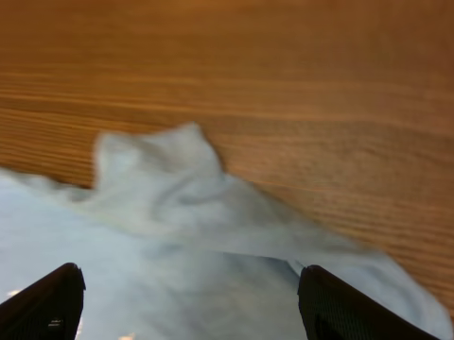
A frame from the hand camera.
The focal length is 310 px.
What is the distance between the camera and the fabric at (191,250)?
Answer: approximately 197 millimetres
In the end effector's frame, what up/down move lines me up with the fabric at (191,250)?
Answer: down 59 millimetres
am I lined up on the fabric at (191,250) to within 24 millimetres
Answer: no
